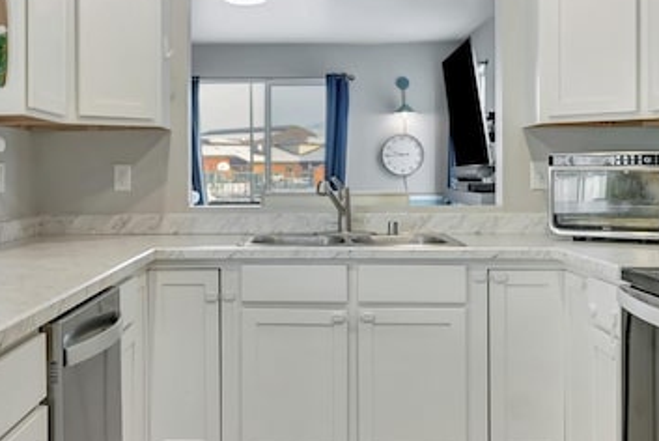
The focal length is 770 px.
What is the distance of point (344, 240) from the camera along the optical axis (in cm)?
322

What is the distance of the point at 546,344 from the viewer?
9.20 feet

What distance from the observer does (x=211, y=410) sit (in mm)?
2759

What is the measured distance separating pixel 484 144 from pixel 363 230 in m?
3.24

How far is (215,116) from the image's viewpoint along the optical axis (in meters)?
8.50

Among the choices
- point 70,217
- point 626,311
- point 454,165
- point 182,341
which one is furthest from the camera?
point 454,165

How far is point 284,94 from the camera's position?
334 inches

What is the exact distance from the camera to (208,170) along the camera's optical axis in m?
8.58

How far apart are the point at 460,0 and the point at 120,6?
3.89 metres

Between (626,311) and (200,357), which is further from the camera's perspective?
(200,357)

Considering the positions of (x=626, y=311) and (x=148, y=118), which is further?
(x=148, y=118)

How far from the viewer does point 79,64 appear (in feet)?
9.11

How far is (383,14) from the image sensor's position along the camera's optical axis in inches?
264

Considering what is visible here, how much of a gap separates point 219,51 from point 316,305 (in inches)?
238

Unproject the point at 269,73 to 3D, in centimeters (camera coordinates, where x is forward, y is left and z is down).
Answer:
(837, 66, -159)

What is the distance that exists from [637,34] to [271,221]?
62.3 inches

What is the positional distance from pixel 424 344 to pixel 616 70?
3.95ft

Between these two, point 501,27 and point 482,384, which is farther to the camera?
point 501,27

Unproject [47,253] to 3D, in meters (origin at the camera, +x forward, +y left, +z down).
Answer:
(2.46, 0.92, 0.11)

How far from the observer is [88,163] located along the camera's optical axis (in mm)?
3318

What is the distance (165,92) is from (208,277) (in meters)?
0.87

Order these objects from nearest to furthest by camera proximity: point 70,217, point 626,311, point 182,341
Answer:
point 626,311, point 182,341, point 70,217

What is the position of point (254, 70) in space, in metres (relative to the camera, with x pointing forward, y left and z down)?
(8.35, 0.82, -1.63)
